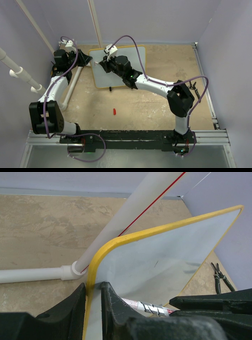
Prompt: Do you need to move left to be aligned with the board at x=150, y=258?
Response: no

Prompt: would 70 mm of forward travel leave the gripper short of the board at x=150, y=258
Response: no

